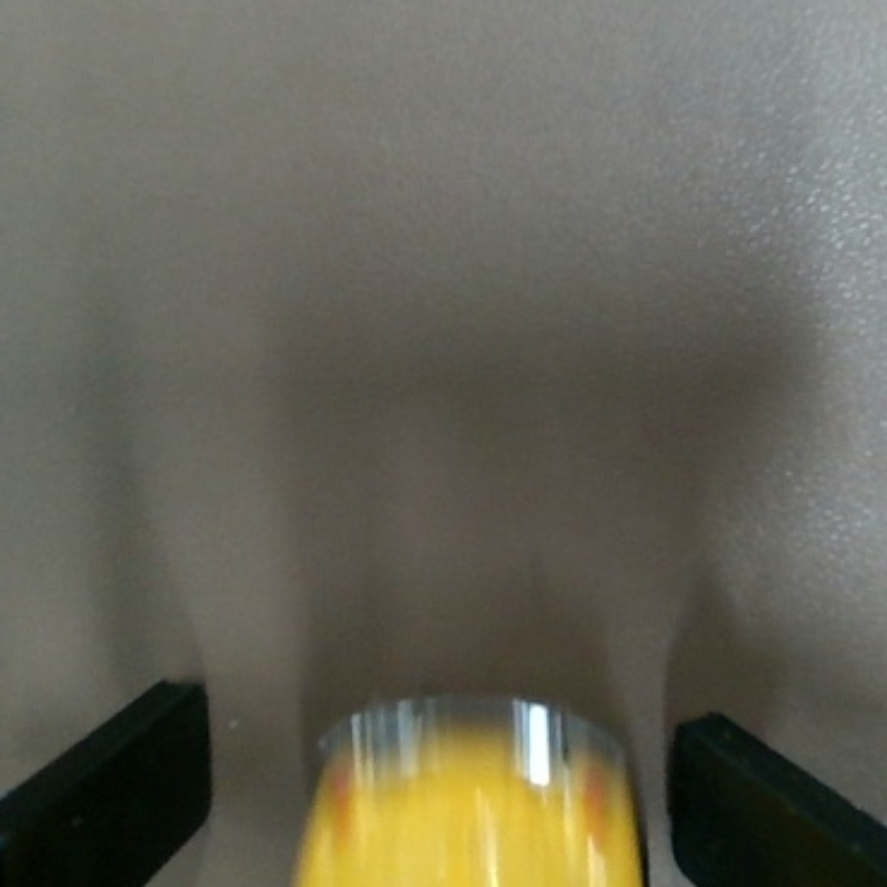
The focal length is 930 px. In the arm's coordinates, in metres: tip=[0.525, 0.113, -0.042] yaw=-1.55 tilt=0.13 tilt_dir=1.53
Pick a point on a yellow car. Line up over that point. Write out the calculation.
Yellow car: at (449, 797)
Going straight down, the gripper lands at: (455, 680)
Offset right in the image ≈ 0.010 m
Offset up in the image ≈ 0.010 m (measured in the arm's xy plane; from this camera angle, the point appears below the landing spot)
Image right, in the arm's axes = (cos(yaw), sin(yaw)) = (cos(-1.55), sin(-1.55)) = (0.021, -1.000)
Image up, in the arm's axes = (-sin(yaw), cos(yaw)) = (1.000, 0.021)
Move = offset right × image right + offset up × image up = 0.010 × (0.021, -1.000) + 0.010 × (1.000, 0.021) = (0.010, -0.010) m
Goal = tip + move = (0.525, 0.113) + (0.010, -0.010) = (0.535, 0.103) m
Distance to move = √(0.010² + (-0.010)²) = 0.014 m
Lined up before moving (within 0.02 m)? 0.014 < 0.02, so yes
